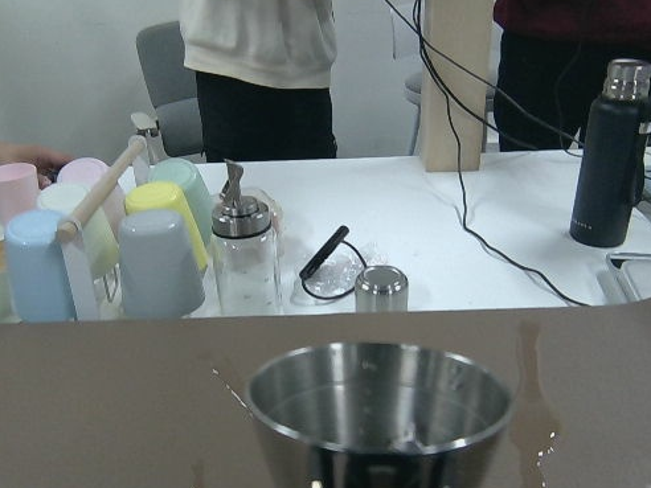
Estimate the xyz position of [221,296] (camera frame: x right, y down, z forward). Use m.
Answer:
(-0.094, 0.048, 0.554)

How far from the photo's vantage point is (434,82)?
3.276 ft

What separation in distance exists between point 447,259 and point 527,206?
0.249 m

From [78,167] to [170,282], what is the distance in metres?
0.322

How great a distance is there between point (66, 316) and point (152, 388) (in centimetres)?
13.6

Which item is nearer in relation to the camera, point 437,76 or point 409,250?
point 409,250

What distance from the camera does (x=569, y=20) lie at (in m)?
1.225

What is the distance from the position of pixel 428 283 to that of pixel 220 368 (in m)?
0.398

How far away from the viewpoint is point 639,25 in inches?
47.25

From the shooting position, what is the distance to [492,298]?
77.5cm

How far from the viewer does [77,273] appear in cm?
51.4

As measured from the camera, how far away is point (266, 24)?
1192 mm

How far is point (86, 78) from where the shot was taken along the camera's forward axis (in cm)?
219.6

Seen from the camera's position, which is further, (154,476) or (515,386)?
(515,386)

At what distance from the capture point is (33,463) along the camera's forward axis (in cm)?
39.3

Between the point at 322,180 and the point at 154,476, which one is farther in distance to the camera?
the point at 322,180

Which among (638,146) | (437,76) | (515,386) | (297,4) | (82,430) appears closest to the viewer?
(82,430)

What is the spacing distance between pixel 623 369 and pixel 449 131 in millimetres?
628

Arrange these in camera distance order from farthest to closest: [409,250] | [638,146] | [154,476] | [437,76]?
[437,76] → [409,250] → [638,146] → [154,476]

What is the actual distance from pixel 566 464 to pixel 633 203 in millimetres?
477

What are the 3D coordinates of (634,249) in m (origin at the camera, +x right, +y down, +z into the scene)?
(0.419, 0.007, 0.842)

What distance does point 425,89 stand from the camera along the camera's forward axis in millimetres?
1028

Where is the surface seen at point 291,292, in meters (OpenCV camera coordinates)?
(-0.044, 0.064, 0.798)
